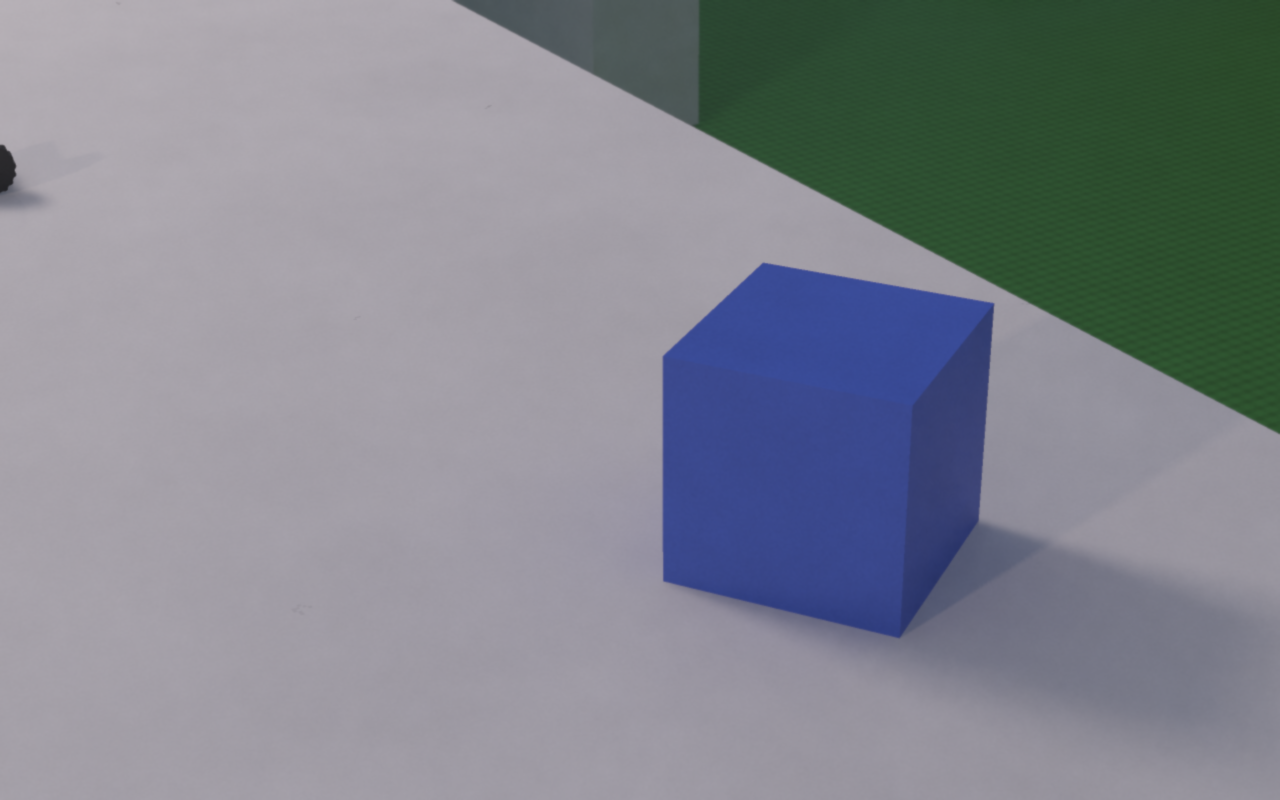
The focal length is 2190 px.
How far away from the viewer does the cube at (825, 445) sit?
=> 370 millimeters
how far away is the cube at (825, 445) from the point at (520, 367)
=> 123 millimeters
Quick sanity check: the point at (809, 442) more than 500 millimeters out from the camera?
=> No
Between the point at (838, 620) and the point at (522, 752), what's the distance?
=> 65 millimeters
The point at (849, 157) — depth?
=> 2726 millimeters
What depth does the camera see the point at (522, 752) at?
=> 351 millimeters
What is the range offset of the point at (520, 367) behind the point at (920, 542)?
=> 97 millimeters
